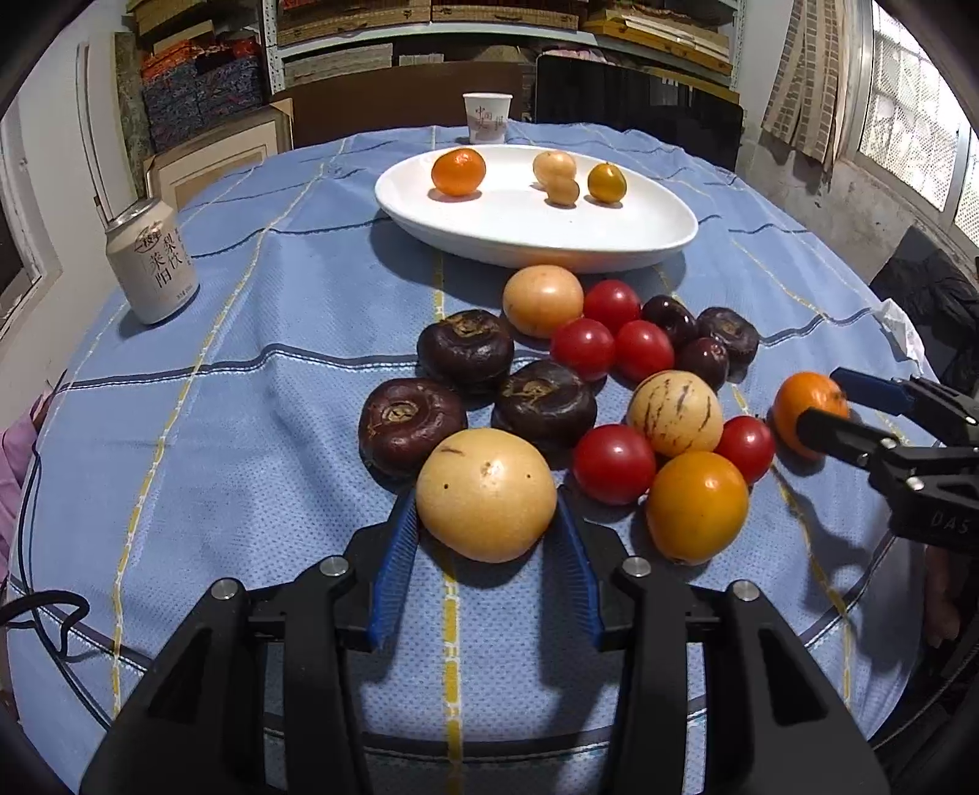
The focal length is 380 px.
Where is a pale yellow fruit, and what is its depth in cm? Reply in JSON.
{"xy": [484, 492], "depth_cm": 10.1}
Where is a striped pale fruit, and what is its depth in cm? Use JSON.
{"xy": [674, 410], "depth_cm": 12.4}
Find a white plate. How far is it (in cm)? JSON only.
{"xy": [508, 224], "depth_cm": 26.1}
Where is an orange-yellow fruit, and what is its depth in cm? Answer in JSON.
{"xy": [698, 495], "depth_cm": 10.1}
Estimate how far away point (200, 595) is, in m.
0.100
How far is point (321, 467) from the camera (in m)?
0.137
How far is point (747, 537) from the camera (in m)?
0.120
